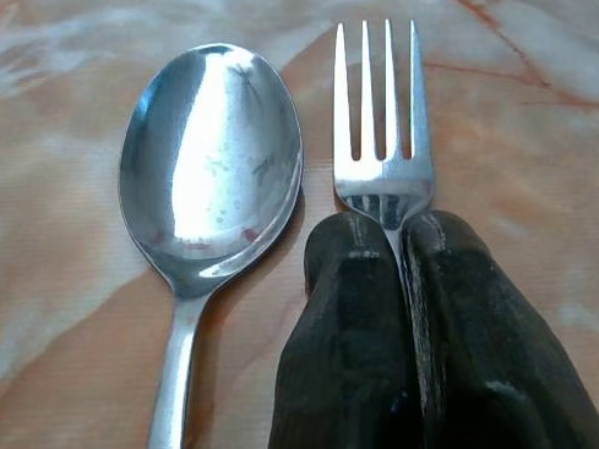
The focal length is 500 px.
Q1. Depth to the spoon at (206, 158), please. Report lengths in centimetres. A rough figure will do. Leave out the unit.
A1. 11

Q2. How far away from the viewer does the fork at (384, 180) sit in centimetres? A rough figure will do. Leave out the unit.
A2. 12

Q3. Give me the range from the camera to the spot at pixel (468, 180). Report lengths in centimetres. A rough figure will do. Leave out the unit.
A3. 12

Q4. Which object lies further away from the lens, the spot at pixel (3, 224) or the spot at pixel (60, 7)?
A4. spot at pixel (60, 7)

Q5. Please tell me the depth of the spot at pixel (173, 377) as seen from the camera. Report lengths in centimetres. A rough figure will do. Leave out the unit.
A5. 9

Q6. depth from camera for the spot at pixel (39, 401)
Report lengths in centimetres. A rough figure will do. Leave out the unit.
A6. 9

